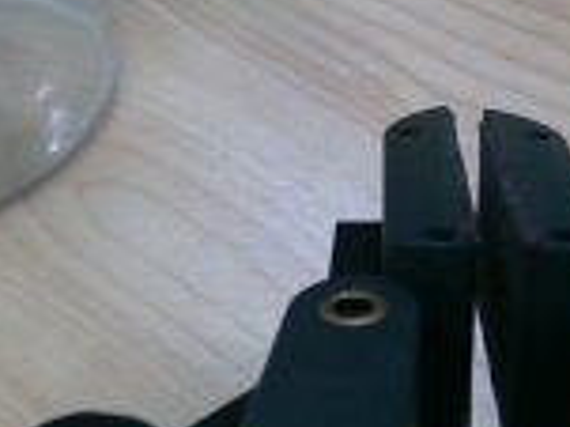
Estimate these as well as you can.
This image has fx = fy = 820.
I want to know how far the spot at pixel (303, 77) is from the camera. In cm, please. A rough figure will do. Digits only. 18
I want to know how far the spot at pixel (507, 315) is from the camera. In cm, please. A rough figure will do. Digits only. 8
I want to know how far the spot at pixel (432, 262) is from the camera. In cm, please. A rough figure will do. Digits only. 8
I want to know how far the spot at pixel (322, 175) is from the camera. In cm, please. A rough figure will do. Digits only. 16
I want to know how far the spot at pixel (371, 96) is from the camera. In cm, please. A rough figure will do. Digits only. 18
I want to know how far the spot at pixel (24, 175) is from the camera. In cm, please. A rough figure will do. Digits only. 17
